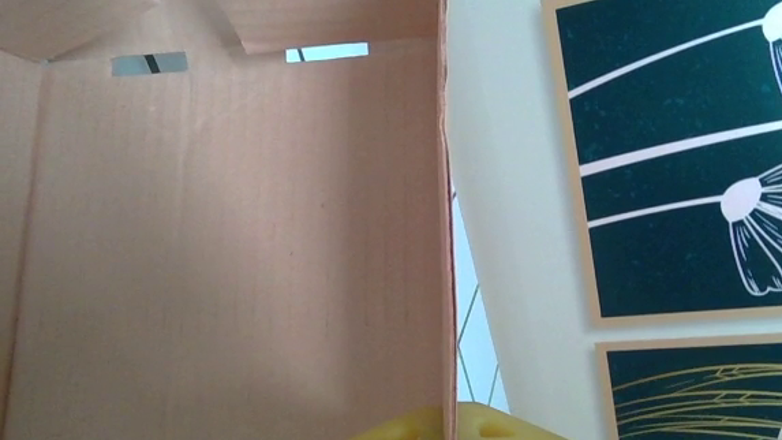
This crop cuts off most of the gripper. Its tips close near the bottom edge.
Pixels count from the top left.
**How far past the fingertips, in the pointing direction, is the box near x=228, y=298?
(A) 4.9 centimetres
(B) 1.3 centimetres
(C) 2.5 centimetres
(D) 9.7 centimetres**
(A) 4.9 centimetres

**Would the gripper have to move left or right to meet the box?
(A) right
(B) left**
(B) left

